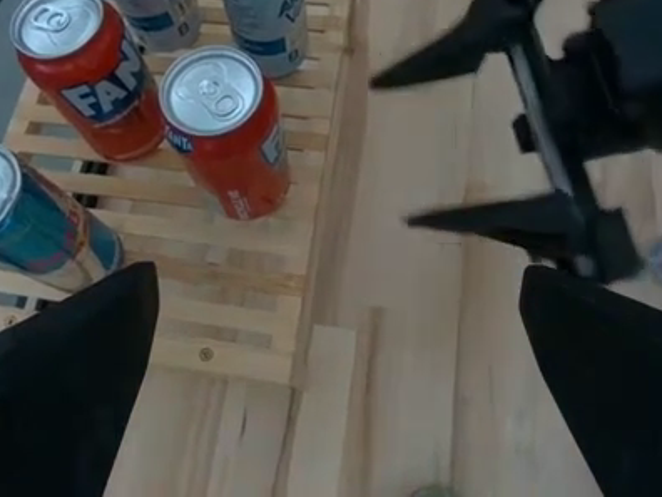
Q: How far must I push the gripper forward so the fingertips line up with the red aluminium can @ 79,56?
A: 21.2 cm.
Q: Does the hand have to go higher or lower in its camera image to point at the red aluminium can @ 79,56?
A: Up.
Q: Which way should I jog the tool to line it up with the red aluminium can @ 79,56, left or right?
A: Left.
